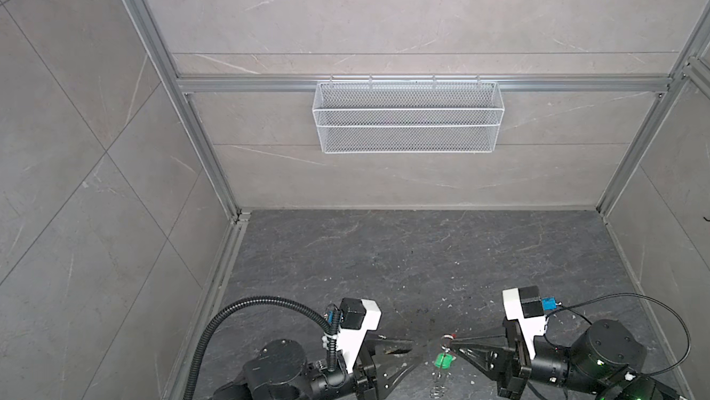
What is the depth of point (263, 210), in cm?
123.2
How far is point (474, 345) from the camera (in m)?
0.536
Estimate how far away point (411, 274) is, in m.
1.075
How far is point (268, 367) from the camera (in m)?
0.442
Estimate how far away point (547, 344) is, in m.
0.536
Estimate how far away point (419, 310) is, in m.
1.001
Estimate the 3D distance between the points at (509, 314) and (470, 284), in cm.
56.4
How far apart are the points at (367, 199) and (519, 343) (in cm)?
80.8
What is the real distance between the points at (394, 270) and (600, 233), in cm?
63.7
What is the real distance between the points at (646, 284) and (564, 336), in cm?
33.5
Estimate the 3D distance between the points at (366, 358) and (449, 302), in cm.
53.4
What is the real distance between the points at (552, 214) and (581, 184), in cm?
12.1
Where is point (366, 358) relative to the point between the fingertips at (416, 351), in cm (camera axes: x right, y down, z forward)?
-6.8, -0.6, -5.6
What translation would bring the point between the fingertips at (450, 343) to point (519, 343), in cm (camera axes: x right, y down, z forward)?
9.2, -0.6, -2.1
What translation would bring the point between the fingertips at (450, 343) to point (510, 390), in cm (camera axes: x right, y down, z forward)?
7.4, 5.2, -4.0
